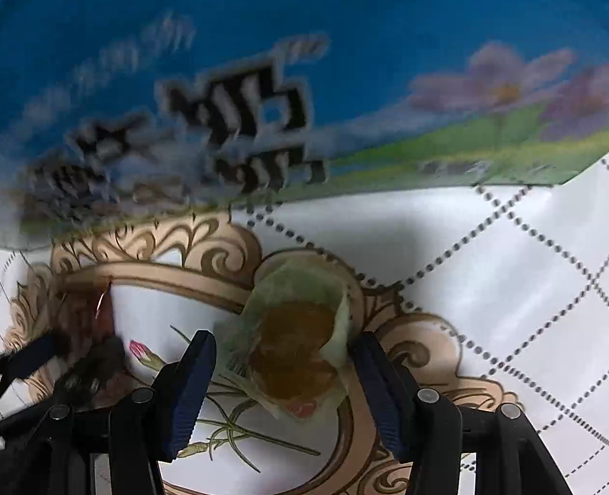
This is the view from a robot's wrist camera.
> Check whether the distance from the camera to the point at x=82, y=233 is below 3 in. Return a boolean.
False
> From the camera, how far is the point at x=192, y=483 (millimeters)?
Approx. 133 mm.
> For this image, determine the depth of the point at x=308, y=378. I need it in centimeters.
Approx. 10.9 cm.
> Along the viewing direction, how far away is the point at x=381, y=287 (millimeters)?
Approx. 112 mm.
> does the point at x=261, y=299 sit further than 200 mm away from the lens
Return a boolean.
False
